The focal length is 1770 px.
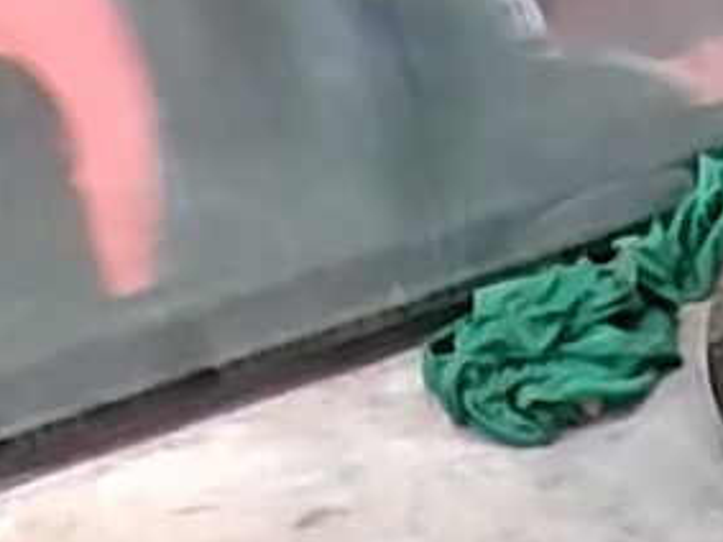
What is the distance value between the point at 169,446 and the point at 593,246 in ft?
1.010

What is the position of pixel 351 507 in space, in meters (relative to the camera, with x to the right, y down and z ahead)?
(-0.006, 0.137, 1.029)

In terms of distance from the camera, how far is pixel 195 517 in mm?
1036

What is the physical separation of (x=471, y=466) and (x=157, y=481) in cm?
18.8

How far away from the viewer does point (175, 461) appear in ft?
3.541

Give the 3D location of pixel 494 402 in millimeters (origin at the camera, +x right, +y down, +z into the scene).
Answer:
(80, 80, 1070)

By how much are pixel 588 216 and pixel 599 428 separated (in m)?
0.197

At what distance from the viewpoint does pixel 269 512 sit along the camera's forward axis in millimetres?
1031

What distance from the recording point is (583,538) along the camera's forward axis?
0.992 metres

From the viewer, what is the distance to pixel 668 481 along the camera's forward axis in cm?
103.1

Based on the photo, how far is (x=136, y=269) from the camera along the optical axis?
2.472 m

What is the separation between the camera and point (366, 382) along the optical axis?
3.693ft

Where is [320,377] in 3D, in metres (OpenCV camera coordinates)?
(-0.026, 0.067, 1.130)

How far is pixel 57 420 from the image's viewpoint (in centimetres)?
104.3

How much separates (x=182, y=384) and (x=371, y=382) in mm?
119

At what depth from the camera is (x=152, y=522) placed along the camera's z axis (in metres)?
1.038
